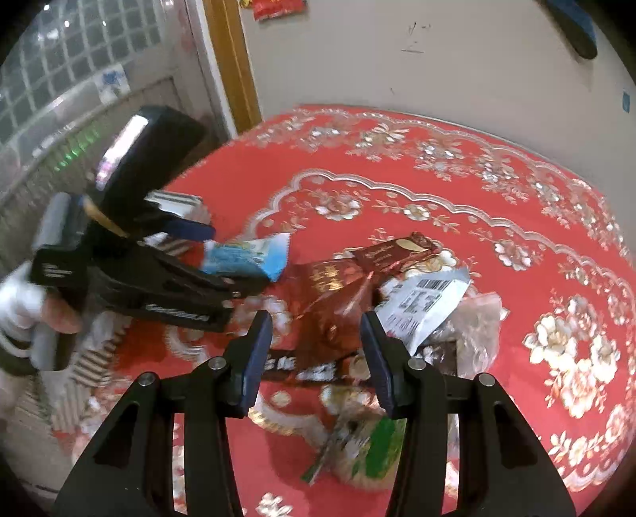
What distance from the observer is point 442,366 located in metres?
0.116

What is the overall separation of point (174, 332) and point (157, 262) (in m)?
0.099

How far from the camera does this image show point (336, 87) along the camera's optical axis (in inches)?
19.87

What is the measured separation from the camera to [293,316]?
186 millimetres

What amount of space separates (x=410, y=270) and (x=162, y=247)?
9.49 inches

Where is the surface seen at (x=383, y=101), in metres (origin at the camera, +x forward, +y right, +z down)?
(0.477, 0.162, -0.378)

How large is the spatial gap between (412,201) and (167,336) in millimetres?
287

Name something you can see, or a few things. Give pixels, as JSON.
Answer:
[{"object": "red paper decoration", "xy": [278, 8]}, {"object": "glass-block window", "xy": [52, 71]}, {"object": "beige wall", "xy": [397, 55]}]

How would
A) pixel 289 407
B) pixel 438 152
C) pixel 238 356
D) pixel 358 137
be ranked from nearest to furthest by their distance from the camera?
pixel 238 356 → pixel 289 407 → pixel 438 152 → pixel 358 137

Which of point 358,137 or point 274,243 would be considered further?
point 358,137

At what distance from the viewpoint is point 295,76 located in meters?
0.524

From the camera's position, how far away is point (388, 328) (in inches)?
5.26

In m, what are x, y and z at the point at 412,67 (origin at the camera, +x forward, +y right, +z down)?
(0.378, 0.210, -0.418)

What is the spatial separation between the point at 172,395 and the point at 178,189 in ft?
1.228

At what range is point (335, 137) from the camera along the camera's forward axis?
0.386 meters

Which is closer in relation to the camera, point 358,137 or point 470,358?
point 470,358

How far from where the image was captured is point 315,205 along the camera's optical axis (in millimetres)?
269

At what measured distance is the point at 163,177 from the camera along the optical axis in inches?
3.62
